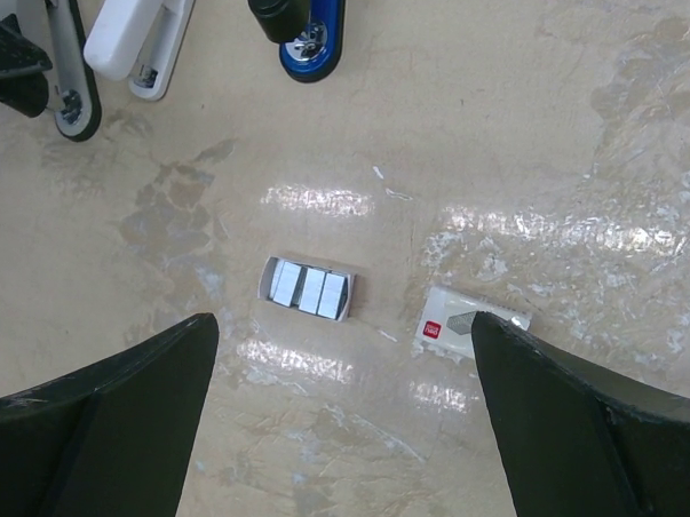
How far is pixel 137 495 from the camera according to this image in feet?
0.307

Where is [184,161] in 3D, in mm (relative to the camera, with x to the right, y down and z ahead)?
(-115, -69, 323)

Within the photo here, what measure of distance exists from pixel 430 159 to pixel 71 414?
0.231 meters

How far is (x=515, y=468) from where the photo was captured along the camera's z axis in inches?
4.37

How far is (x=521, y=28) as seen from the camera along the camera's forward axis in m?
0.250

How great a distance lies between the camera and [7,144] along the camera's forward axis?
1.264 feet

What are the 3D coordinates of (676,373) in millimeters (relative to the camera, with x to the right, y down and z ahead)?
(166, 57, 220)

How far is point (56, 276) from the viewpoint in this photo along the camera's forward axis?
1.187 feet

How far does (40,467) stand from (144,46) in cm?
33.0

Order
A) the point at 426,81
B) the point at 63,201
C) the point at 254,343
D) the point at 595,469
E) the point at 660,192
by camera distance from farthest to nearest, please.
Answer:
the point at 63,201 > the point at 254,343 > the point at 426,81 > the point at 660,192 > the point at 595,469

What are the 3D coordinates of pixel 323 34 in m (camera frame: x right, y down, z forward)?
(-0.013, -0.138, 0.279)

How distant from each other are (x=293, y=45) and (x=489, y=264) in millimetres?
181

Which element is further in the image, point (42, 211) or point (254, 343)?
point (42, 211)

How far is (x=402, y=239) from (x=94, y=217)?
0.244 meters

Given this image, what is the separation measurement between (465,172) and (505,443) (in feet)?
0.567

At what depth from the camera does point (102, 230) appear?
0.347 metres

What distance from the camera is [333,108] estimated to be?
28.6 centimetres

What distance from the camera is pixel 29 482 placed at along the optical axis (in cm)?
6.2

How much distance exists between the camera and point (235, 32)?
0.312 meters

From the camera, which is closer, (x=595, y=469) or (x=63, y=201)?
(x=595, y=469)

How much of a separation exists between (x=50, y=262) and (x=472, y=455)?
349 mm

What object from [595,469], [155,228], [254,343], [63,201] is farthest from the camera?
[63,201]

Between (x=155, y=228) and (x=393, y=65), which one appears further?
(x=155, y=228)
